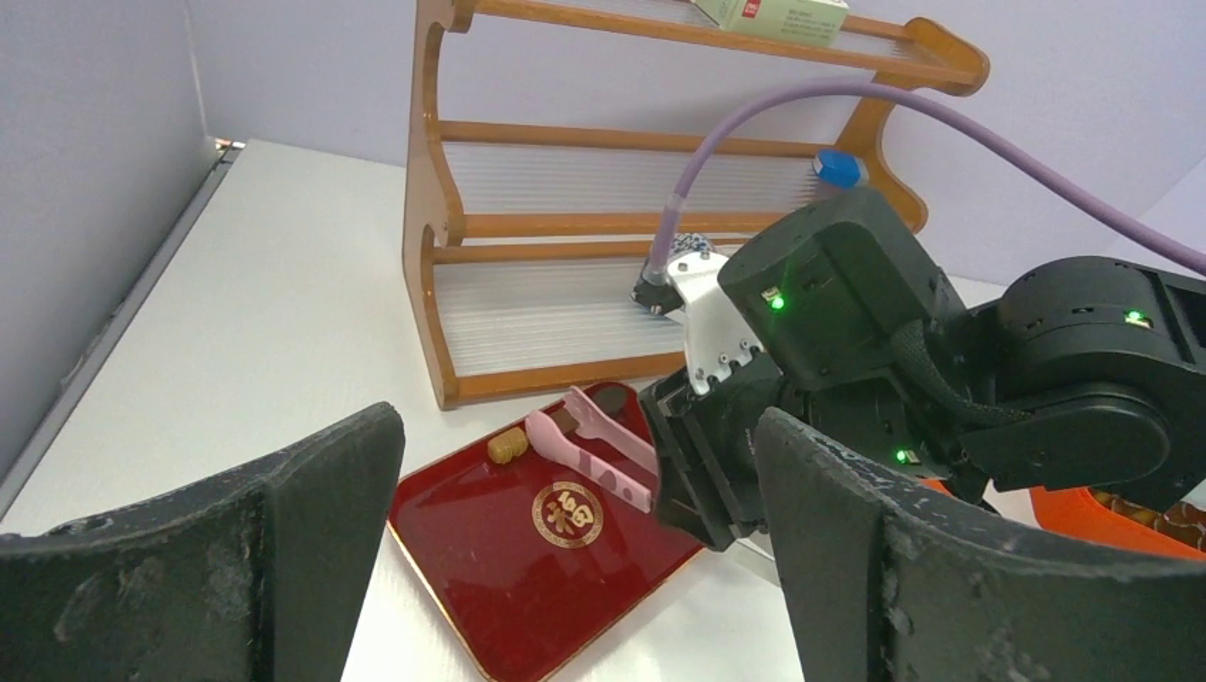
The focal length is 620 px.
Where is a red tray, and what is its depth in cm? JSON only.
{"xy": [534, 578], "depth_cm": 43.1}
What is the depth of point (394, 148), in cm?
70.7
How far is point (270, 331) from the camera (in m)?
0.518
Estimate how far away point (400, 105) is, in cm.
67.2
